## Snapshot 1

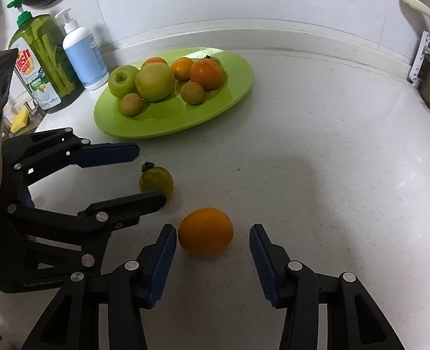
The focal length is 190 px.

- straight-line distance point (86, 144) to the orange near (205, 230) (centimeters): 11.3
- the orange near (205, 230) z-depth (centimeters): 11.0
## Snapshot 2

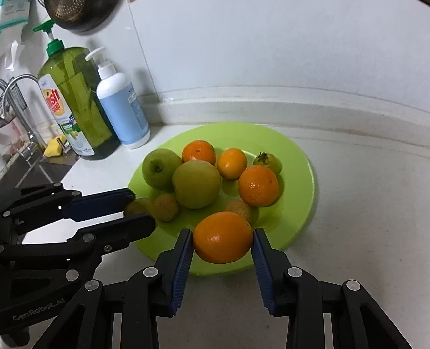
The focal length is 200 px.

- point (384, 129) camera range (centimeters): 23.0
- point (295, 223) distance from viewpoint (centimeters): 16.6
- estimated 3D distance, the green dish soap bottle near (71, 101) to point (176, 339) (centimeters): 35.0
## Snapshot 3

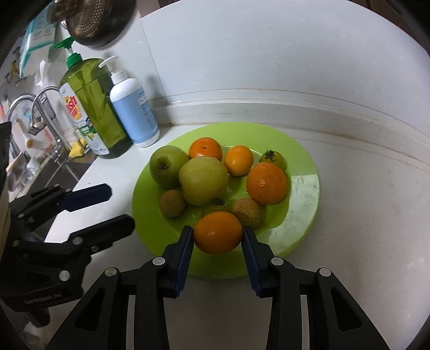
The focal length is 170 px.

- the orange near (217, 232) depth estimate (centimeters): 10.5
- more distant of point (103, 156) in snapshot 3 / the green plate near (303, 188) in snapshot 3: point (103, 156) in snapshot 3
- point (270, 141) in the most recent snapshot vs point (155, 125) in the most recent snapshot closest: point (270, 141) in the most recent snapshot
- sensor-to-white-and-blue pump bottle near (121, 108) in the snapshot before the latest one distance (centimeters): 28.0
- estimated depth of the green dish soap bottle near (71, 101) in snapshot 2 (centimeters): 25.2
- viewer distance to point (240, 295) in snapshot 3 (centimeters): 11.7
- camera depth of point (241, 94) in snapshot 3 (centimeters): 24.8
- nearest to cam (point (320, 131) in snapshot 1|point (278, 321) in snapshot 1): point (278, 321) in snapshot 1
